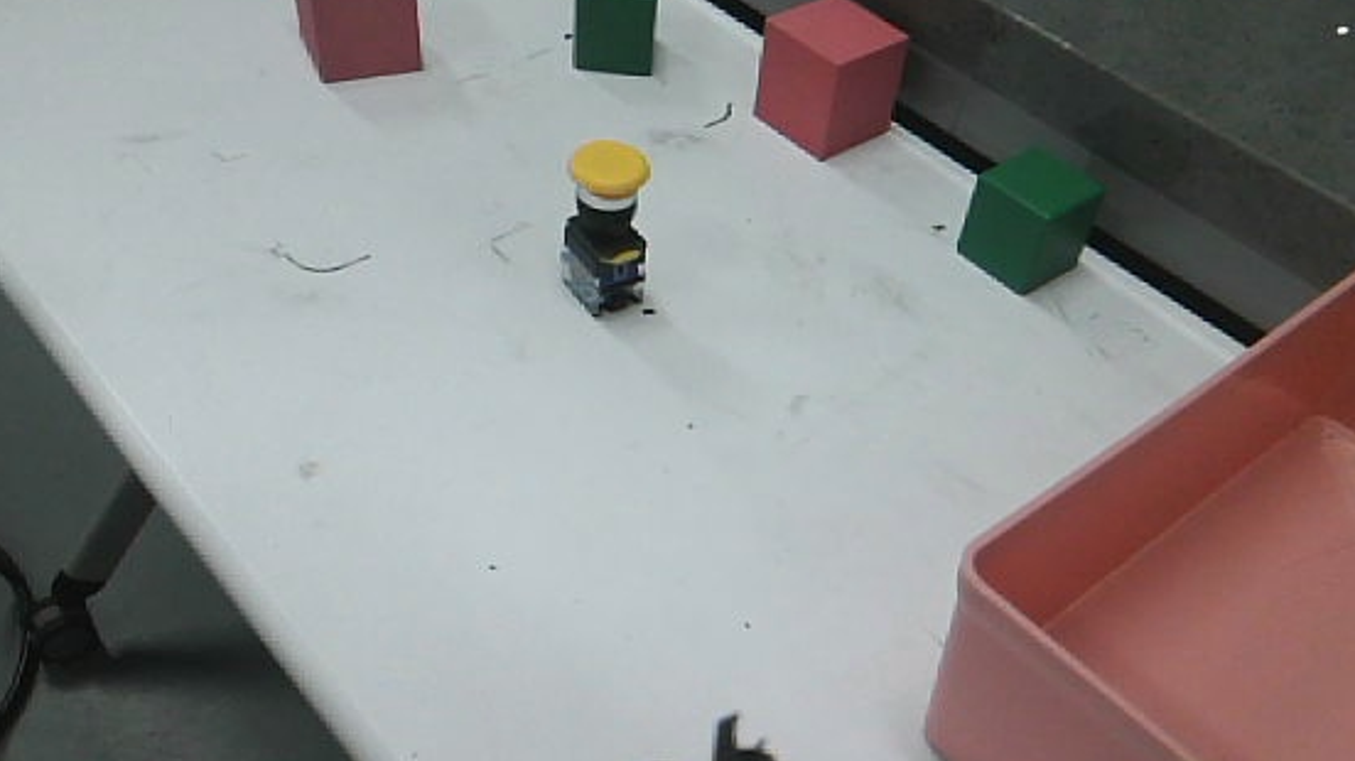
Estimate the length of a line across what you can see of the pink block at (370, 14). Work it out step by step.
Real span ≈ 6.5 cm
Edges: (300, 24), (415, 9)
Apparent span = √((415 − 300)² + (24 − 9)²) = 116 px
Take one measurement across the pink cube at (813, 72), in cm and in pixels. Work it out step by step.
Real span ≈ 8.1 cm
Edges: (762, 60), (896, 93)
Apparent span = √((896 − 762)² + (93 − 60)²) = 138 px
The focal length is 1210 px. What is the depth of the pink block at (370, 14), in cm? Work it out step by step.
Distance = focal length × real span ÷ apparent span = 1210 × 6.5 ÷ 116 = 67.8 cm
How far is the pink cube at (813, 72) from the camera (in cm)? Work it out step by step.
Distance = focal length × real span ÷ apparent span = 1210 × 8.1 ÷ 138 = 71.0 cm
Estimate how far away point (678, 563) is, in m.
0.511
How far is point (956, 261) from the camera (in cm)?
66.3
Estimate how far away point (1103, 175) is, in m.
0.654
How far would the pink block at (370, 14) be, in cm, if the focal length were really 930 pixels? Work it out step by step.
Distance = focal length × real span ÷ apparent span = 930 × 6.5 ÷ 116 = 52.1 cm
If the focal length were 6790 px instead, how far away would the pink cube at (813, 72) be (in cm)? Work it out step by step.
Distance = focal length × real span ÷ apparent span = 6790 × 8.1 ÷ 138 = 398.5 cm
